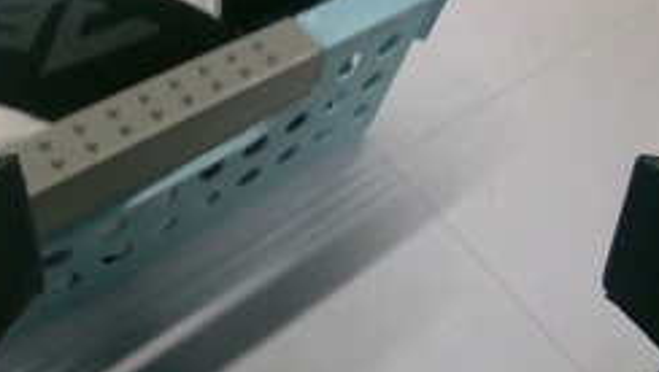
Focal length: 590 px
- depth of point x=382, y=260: 19.1 cm.
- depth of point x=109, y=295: 16.7 cm.
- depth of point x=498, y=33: 26.1 cm.
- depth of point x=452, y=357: 17.7 cm.
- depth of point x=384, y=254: 19.2 cm.
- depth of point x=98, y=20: 11.9 cm.
